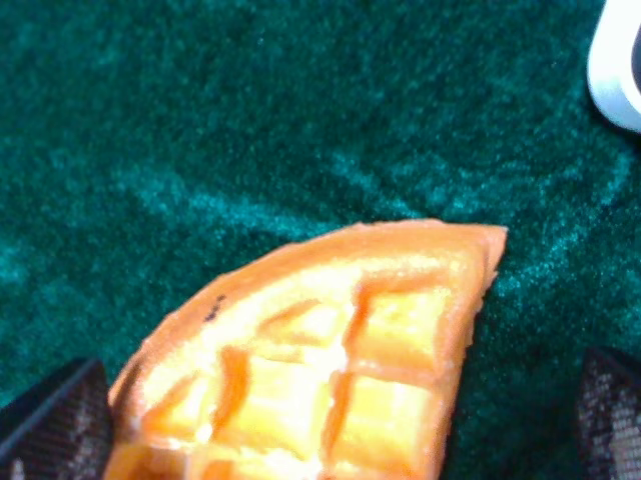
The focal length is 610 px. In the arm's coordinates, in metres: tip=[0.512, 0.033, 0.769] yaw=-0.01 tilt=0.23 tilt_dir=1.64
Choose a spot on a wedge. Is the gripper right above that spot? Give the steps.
Wedge: pixel (331, 350)
Going straight down, the gripper lands at: (335, 392)
Error right in the image ≈ -0.001 m
Error up in the image ≈ 0.009 m
Image right, in the arm's axes = (cos(yaw), sin(yaw)) = (cos(-0.01), sin(-0.01)) = (1.000, -0.010)
Image up, in the arm's axes = (-sin(yaw), cos(yaw)) = (0.010, 1.000)
Move = error right × image right + error up × image up = -0.001 × (1.000, -0.010) + 0.009 × (0.010, 1.000) = (-0.001, 0.009) m
Goal = tip + move = (0.512, 0.033) + (-0.001, 0.009) = (0.511, 0.042) m
Length of the move = √((-0.001)² + 0.009²) = 0.009 m
Lined up (within 0.02 m)? 0.009 < 0.02, so yes
